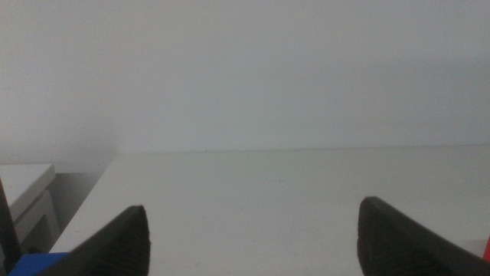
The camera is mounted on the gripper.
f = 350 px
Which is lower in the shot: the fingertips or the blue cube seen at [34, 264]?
The blue cube seen at [34, 264]
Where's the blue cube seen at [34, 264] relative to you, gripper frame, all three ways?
Left by 19.2 cm; down by 14.5 cm; forward by 15.1 cm
